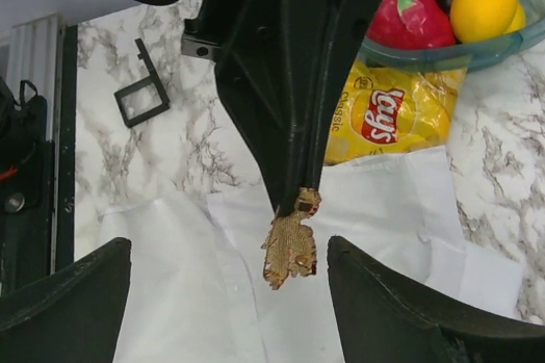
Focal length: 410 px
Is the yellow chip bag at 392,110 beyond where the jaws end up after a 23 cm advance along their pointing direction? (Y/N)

Y

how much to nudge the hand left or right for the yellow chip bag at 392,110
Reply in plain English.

It's 18 cm to the right.

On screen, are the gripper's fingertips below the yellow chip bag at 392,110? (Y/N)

Y.

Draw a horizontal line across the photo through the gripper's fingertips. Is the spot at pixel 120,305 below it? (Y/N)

Y.

